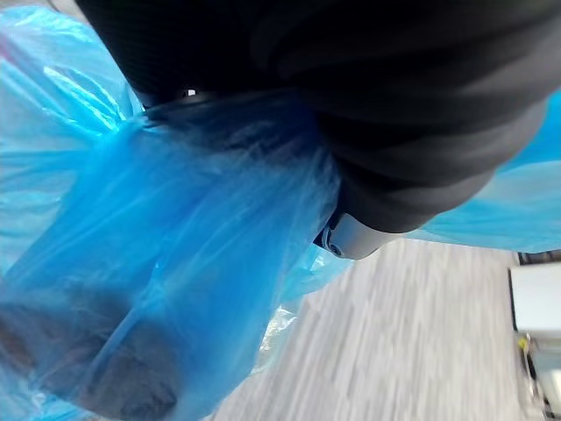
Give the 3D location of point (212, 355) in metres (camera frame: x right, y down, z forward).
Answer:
(-0.028, 0.052, 0.101)

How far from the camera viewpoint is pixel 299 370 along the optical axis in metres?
0.958

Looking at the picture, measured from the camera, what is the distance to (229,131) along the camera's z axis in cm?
7.9

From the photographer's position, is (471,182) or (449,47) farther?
(471,182)

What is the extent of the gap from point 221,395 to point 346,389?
1.211m

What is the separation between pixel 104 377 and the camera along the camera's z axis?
0.097m

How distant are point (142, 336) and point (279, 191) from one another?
72 millimetres

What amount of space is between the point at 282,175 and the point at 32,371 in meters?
0.125

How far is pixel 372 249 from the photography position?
0.329ft

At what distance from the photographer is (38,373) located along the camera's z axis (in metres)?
0.103

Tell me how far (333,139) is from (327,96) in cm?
1.2

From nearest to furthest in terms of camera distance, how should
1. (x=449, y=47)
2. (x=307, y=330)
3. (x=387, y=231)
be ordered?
(x=449, y=47) < (x=387, y=231) < (x=307, y=330)

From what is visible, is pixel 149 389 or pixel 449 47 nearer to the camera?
pixel 449 47

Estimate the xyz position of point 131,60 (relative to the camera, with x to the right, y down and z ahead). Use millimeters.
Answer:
(-37, -38, 63)

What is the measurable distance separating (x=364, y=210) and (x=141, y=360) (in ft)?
0.312

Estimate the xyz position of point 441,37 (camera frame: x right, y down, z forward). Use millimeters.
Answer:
(22, -26, 38)

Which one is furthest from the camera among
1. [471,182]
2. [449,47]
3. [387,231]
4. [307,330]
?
[307,330]

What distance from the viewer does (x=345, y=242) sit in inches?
3.73

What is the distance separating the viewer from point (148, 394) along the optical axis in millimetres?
102

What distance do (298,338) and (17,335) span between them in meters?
0.976

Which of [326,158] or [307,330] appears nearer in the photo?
[326,158]

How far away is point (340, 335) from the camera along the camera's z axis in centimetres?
114.7

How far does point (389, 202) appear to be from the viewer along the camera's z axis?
67mm
